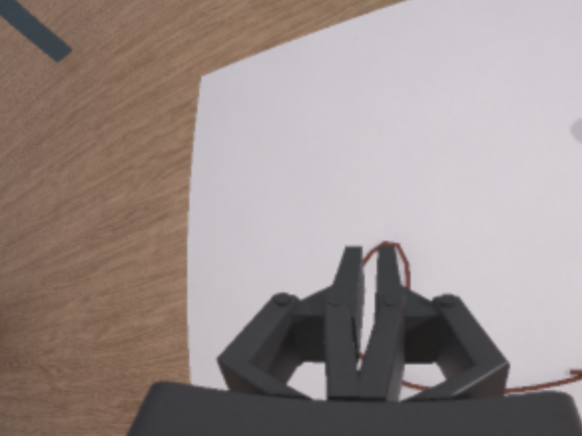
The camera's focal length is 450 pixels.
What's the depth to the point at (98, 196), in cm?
177.4 centimeters
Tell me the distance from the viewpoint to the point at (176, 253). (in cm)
145.0 centimeters
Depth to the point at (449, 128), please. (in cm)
35.6 centimeters
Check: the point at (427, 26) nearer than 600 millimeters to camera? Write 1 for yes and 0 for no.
1
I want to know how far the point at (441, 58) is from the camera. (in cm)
37.9 centimeters
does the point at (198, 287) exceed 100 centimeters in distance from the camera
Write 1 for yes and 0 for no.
0
